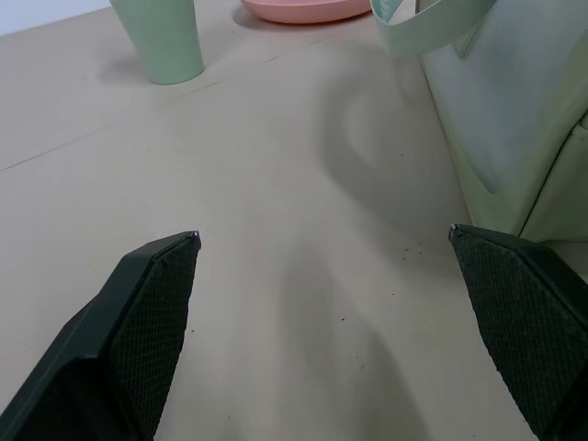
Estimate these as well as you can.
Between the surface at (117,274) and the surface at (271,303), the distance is 8.6 cm.
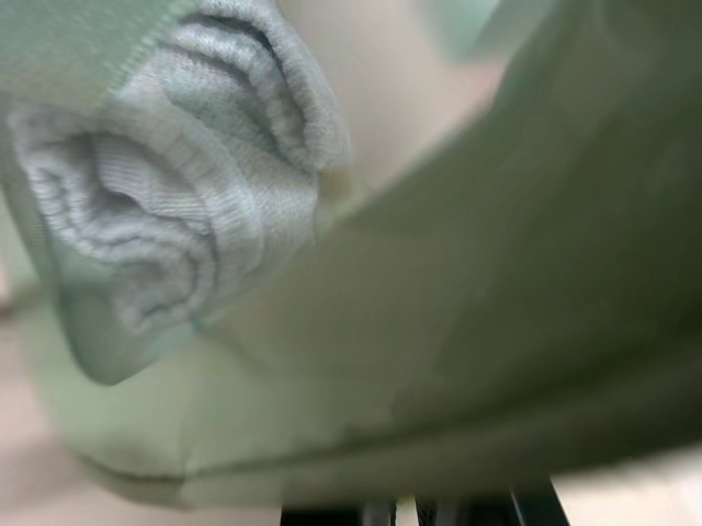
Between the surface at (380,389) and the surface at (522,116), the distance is 8.9 cm.
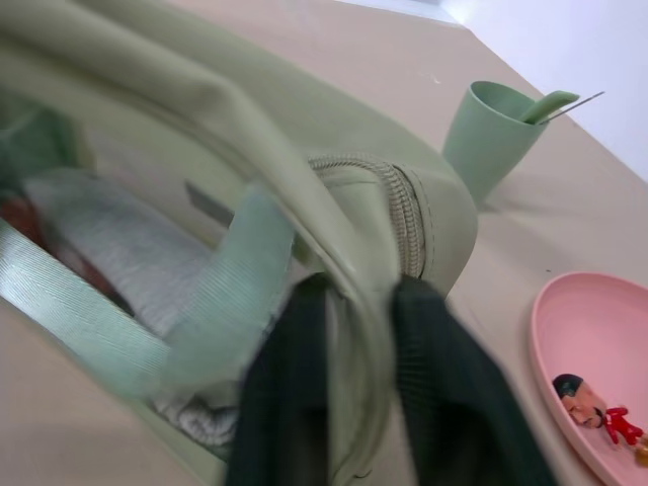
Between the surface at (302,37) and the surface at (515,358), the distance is 49.6 cm.
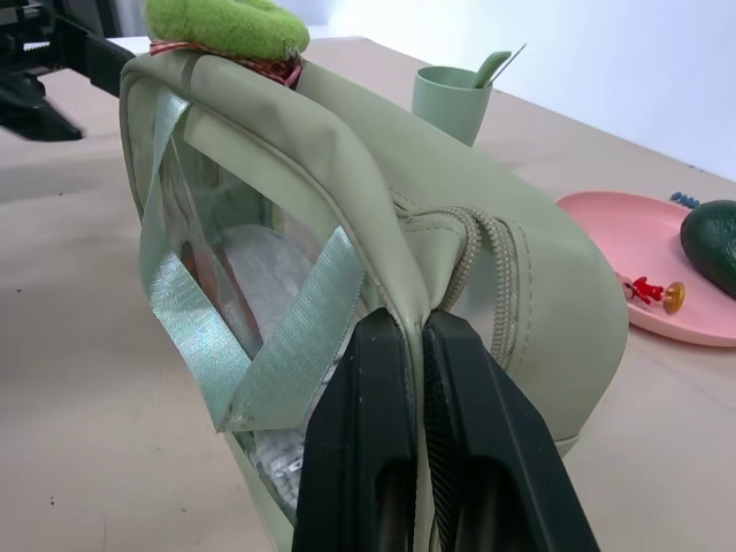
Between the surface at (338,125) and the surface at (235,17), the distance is 8.3 cm.
